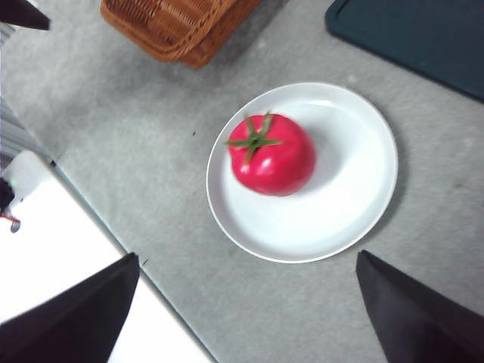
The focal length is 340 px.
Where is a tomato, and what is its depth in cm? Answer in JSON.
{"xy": [273, 154], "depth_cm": 29.1}
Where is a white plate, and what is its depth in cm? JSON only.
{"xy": [306, 226], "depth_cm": 32.2}
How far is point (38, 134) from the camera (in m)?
0.518
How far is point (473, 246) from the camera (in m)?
0.271
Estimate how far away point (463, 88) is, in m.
0.306
